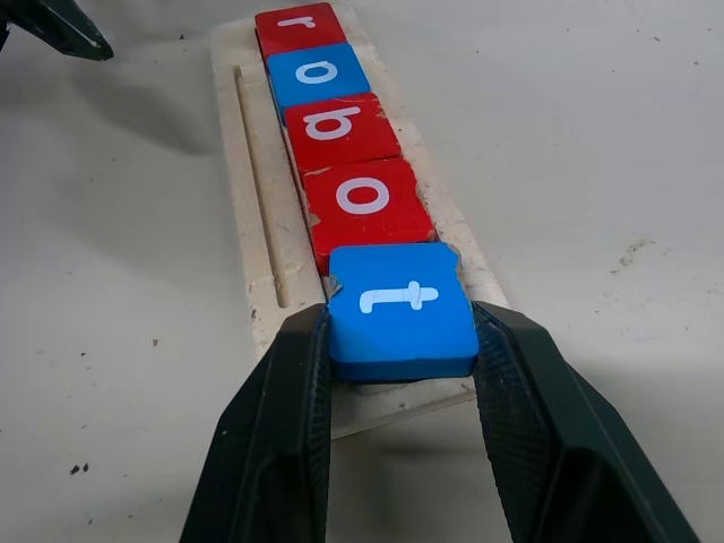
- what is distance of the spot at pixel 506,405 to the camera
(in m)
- Roughly 0.073 m
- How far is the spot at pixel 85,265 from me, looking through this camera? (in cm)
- Roughly 12.1 cm
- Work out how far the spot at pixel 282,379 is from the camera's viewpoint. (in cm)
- Roughly 6.9 cm
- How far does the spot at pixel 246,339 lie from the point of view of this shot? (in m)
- Roughly 0.106 m
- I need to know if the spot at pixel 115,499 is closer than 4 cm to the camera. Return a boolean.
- False
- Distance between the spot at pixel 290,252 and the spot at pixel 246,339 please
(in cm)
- Roughly 2.5 cm
